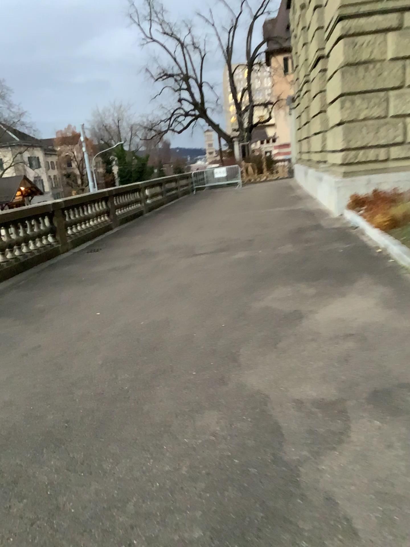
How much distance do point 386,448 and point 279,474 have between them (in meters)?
0.53

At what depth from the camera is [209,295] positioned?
15.7ft

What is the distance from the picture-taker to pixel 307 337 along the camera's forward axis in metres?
3.44

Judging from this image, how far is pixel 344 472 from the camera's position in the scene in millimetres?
2018

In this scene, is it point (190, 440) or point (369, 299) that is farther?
point (369, 299)

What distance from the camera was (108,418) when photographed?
106 inches

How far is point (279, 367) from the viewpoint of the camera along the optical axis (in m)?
3.05

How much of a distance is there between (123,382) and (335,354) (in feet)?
4.82

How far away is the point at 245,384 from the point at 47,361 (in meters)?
1.75

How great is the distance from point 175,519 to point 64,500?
1.82ft

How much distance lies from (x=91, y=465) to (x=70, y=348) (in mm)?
1724

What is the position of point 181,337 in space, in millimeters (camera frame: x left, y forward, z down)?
(189, 3781, 587)

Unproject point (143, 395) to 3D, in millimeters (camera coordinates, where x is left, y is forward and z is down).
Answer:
(393, 2910, 823)

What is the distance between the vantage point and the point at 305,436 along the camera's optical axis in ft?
7.53

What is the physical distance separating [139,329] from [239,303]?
1.00 m

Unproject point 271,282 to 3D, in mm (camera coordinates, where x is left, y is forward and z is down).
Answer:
(-726, 4879, 157)

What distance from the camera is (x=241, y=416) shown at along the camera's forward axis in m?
2.54

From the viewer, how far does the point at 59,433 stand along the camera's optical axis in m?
2.61

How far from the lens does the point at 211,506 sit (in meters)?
1.94
